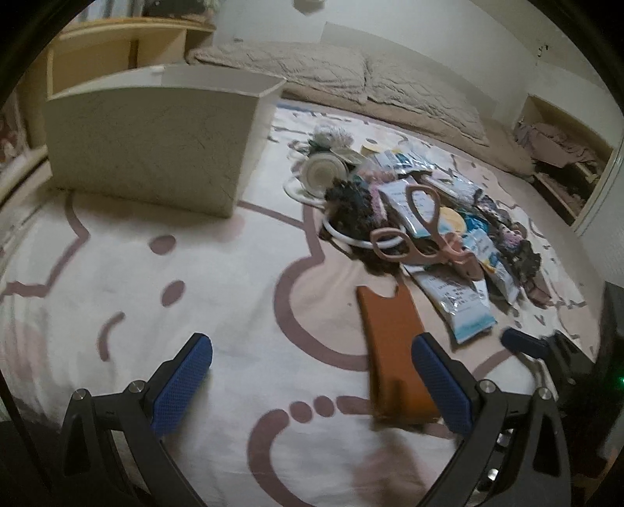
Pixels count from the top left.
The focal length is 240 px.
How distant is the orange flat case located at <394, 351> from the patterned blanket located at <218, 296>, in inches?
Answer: 4.6 inches or so.
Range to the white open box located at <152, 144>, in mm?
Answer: The white open box located at <152, 144> sits about 151 millimeters away.
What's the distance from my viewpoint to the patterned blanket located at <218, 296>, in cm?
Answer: 14.9 centimeters.
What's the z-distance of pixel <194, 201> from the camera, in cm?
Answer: Approximately 19.8 centimeters.
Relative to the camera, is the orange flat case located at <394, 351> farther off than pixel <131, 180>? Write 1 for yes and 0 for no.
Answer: 0
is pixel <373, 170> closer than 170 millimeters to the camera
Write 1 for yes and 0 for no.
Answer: 0
